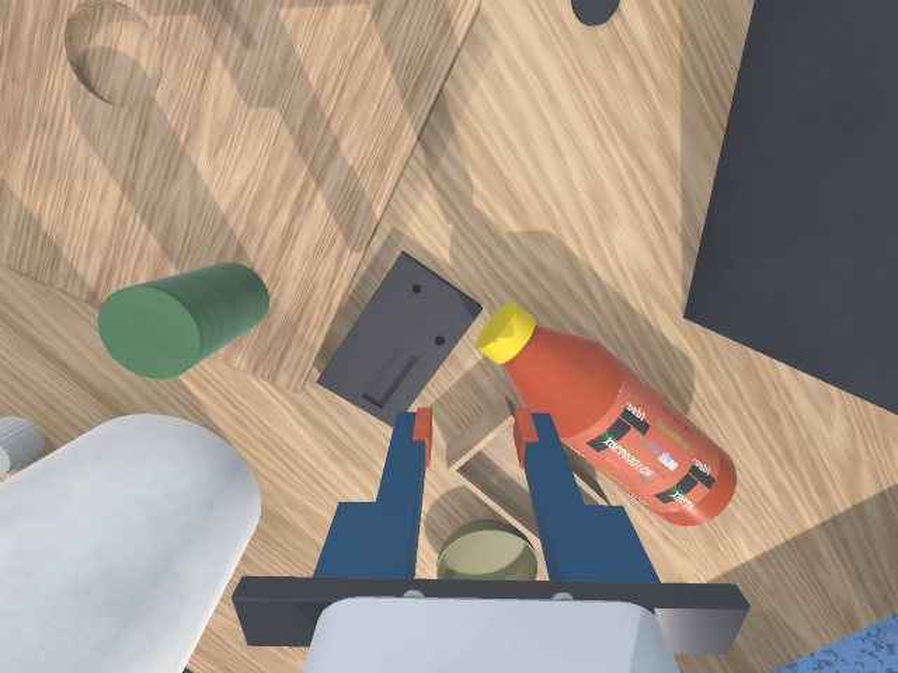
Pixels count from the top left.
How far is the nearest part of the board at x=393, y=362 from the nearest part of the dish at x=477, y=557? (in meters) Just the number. 0.085
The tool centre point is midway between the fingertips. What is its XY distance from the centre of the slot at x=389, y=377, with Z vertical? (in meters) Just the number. 0.043
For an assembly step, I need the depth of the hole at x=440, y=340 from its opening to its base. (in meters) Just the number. 0.004
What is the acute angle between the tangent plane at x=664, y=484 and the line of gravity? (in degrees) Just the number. 78
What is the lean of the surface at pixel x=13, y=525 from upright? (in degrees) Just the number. 2
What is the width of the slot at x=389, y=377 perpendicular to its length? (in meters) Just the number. 0.014
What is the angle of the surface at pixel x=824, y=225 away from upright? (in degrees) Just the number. 0
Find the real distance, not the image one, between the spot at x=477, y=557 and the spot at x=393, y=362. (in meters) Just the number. 0.157
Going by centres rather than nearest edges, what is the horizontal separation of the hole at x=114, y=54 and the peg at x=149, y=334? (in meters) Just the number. 0.113
